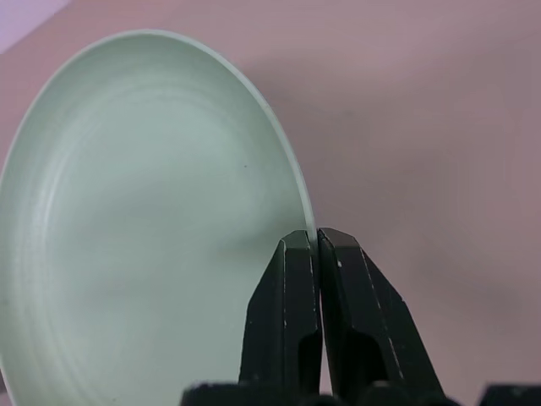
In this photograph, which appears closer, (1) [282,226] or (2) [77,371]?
(1) [282,226]

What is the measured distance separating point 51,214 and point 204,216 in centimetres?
10.6

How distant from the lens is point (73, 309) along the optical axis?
170 mm

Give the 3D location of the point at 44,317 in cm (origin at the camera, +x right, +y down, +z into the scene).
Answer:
(-11.9, 6.1, 17.4)

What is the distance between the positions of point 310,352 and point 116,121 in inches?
5.62

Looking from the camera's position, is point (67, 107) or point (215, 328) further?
point (67, 107)

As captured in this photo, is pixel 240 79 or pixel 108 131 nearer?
pixel 240 79

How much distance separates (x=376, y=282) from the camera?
73 mm

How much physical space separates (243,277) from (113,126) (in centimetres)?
10.0

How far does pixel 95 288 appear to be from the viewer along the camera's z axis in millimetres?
165

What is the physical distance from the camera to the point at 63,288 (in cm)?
17.4

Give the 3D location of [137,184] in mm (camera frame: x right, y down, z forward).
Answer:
(-60, -9, 152)

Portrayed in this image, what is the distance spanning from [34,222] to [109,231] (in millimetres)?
55

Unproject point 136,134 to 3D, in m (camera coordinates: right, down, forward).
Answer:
(-0.061, -0.032, 0.153)

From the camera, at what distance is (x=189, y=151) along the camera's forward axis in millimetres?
137

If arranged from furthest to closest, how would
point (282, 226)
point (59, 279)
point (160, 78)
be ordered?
1. point (59, 279)
2. point (160, 78)
3. point (282, 226)

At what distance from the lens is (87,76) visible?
0.152 m

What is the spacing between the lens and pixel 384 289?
0.071 m

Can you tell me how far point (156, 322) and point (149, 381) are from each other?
0.026 m

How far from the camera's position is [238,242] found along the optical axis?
0.124 meters

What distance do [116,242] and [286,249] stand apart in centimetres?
10.9

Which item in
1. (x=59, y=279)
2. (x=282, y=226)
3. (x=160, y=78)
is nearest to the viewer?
(x=282, y=226)

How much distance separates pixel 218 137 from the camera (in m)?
0.130
